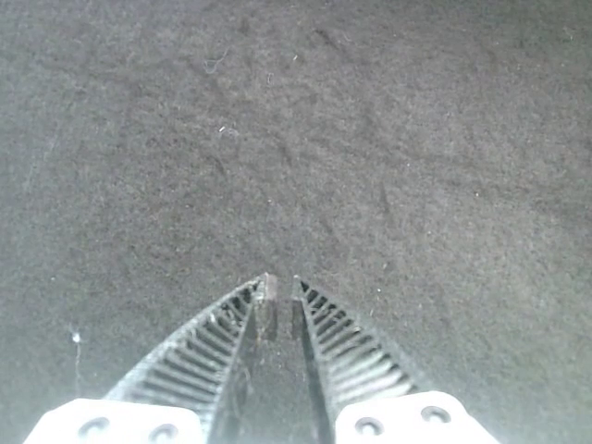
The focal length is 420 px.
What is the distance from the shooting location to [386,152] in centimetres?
17.4

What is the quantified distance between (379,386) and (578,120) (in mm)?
150

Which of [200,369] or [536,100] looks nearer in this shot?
[200,369]

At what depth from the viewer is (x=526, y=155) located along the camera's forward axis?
169 mm

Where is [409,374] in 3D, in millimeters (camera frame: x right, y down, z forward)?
(25, 33, 88)

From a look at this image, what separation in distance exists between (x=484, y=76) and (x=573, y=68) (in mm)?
37

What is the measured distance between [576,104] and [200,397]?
0.182 metres

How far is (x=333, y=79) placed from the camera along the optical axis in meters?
0.187

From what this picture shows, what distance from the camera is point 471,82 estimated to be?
0.593ft

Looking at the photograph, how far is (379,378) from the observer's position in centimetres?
8.7

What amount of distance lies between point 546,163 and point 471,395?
0.308 feet

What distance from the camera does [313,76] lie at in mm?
188

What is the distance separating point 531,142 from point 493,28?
0.188 ft

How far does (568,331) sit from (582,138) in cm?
7.7

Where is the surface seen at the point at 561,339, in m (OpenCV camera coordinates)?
(0.094, 0.043, 0.147)

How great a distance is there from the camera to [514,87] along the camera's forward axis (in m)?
0.178

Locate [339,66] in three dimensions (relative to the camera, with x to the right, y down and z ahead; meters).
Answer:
(0.022, -0.067, 0.188)

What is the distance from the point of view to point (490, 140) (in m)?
0.172

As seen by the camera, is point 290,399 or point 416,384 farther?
point 290,399

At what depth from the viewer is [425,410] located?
3.00 inches

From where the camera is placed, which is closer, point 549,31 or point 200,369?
point 200,369
